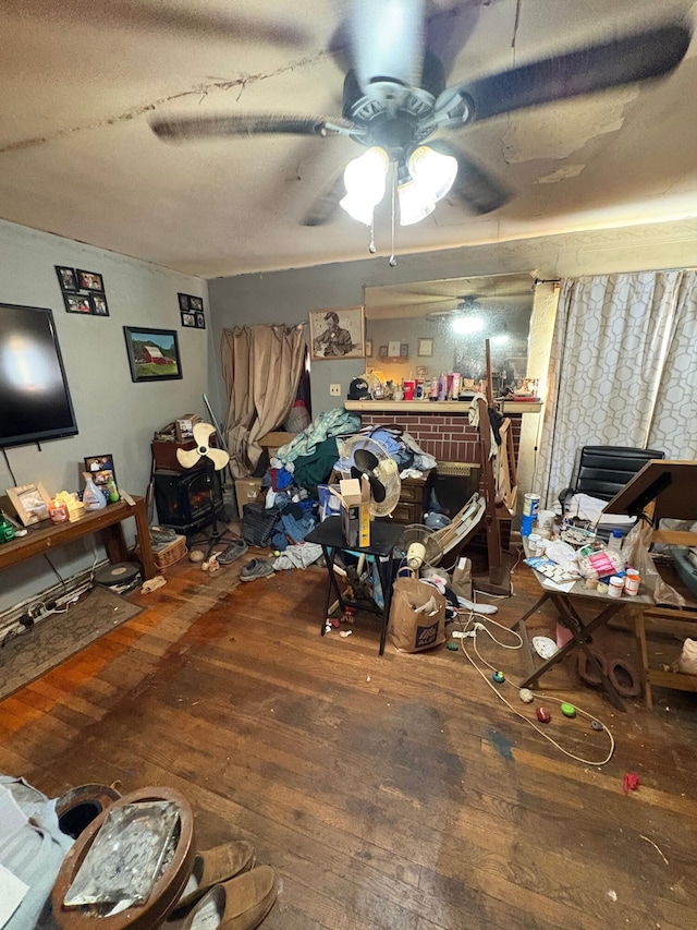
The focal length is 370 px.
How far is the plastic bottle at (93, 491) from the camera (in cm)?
257.0
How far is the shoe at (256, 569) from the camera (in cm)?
289.6
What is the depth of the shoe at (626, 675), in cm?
184.6
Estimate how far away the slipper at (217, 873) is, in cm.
113.4
